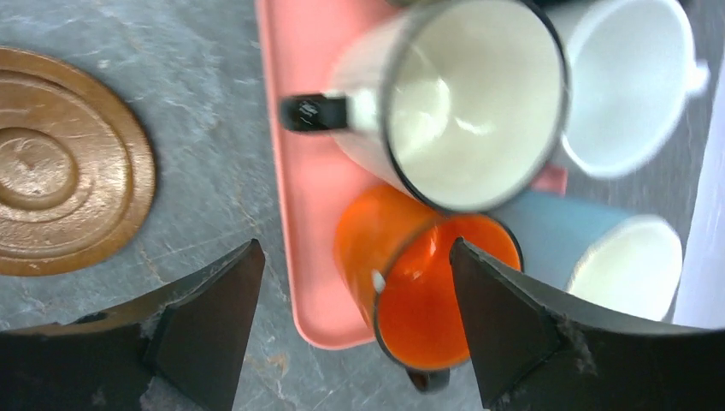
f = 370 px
(1) If I'm looking through this camera, how far away is the pink tray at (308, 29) in inches? Tell me briefly.
Solution: Roughly 8.1 inches.
(2) Is the pink tray left or right of the robot hand? Answer in a sentence.
Solution: I'm going with left.
(3) How far must the jaws travel forward to reach the level of the orange mug in inches? Tell me briefly.
Solution: Approx. 1.0 inches.
(4) side-to-side offset of the orange mug from fingertips
Use inches. Tell me briefly.
Solution: Close to 0.8 inches right.
